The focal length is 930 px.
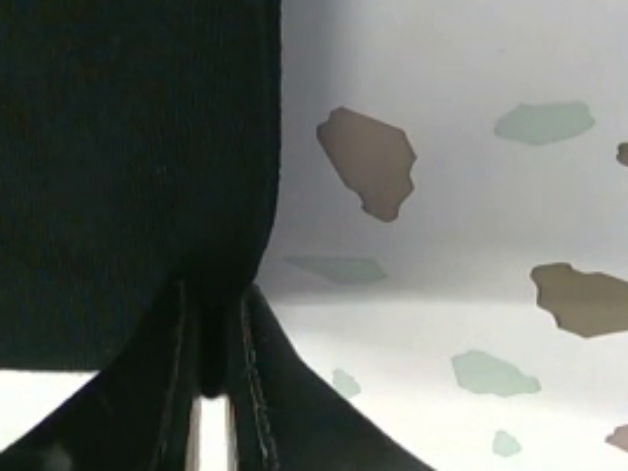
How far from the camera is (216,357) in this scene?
0.494 feet

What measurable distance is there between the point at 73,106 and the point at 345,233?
44 millimetres

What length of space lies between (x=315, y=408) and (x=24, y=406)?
0.402 ft

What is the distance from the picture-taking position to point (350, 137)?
0.12 metres

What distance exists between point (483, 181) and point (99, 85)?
0.05 metres

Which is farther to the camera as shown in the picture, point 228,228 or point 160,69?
point 228,228

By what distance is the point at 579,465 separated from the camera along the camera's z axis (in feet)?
0.57

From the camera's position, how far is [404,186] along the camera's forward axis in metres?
0.13

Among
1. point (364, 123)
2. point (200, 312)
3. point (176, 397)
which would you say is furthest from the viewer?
point (200, 312)

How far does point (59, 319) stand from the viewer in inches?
6.08

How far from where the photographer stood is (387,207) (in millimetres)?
133

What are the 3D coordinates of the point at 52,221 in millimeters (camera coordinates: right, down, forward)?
(-40, -2, 137)

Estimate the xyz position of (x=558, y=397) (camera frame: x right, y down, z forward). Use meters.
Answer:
(0.040, 0.027, 0.160)

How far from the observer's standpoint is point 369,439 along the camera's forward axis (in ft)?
0.28

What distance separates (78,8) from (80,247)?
4.4 centimetres

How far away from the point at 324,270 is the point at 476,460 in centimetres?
5.8

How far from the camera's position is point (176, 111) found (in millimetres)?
119

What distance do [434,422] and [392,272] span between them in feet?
0.14

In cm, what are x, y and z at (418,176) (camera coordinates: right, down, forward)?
(1.4, -0.8, 12.8)

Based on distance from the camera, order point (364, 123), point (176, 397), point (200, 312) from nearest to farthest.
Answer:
point (176, 397)
point (364, 123)
point (200, 312)

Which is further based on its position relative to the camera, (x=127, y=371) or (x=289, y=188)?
(x=289, y=188)

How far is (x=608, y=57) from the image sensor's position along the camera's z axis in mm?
109
